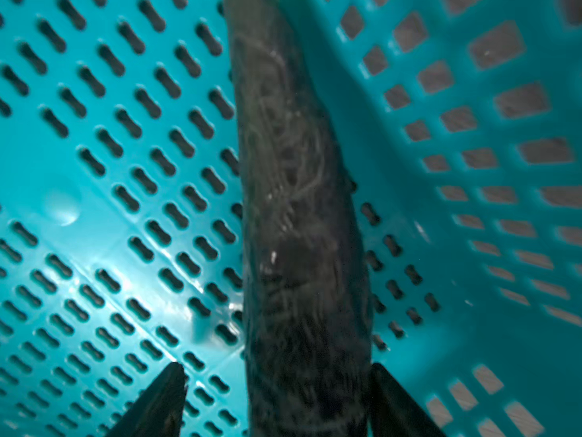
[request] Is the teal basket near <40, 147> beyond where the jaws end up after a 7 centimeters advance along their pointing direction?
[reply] No
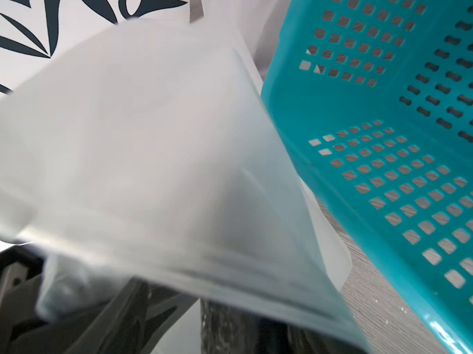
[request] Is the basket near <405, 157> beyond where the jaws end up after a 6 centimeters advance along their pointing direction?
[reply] Yes
